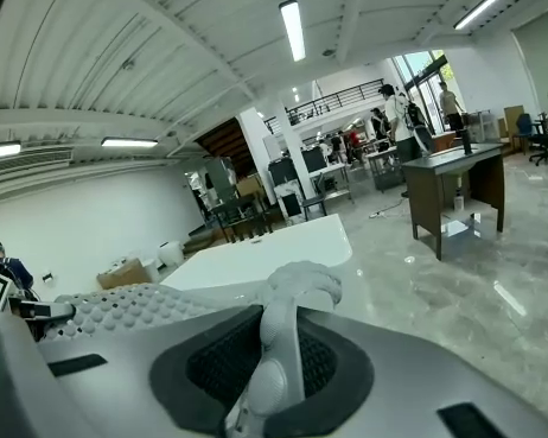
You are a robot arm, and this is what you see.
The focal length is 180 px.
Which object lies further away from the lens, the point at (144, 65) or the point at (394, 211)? The point at (394, 211)
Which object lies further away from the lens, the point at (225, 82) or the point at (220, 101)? The point at (220, 101)
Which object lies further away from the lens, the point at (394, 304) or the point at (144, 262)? The point at (144, 262)
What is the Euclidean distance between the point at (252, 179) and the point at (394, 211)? 2.78 metres
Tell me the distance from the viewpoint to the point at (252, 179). 3.82 metres
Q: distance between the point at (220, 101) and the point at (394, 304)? 4.14 metres
